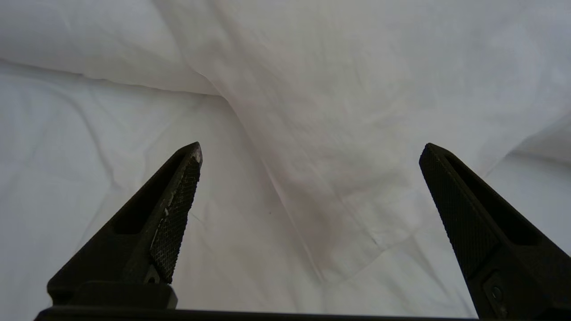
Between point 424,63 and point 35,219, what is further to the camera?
point 35,219

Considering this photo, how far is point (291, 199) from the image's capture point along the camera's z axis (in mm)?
194

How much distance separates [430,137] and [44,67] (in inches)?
15.05

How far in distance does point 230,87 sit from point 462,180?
0.15 meters

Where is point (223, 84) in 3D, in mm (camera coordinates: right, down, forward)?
(-44, -56, 202)

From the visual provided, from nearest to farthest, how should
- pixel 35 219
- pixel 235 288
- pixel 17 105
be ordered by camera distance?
pixel 235 288 → pixel 35 219 → pixel 17 105

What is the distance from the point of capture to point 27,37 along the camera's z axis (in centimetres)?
27.9

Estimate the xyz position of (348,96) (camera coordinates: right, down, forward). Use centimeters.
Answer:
(3.7, -4.0, 17.1)

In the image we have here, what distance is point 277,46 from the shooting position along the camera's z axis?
174mm

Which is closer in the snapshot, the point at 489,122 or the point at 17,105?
the point at 489,122

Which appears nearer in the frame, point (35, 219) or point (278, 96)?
point (278, 96)

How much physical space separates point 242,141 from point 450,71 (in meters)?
0.16

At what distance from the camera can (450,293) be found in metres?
0.20

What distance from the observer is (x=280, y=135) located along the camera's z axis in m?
0.18

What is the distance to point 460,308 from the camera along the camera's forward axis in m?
0.20

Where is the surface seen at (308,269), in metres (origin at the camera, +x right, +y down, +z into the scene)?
(0.015, 0.074, 0.202)

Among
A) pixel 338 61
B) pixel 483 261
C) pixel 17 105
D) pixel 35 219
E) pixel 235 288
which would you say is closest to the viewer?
pixel 483 261

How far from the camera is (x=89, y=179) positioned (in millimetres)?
256

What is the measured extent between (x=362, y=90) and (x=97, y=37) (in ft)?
0.78

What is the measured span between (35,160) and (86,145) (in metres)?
0.05

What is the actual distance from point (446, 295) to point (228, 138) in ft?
0.68

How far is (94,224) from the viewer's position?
236 mm

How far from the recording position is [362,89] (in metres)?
0.17
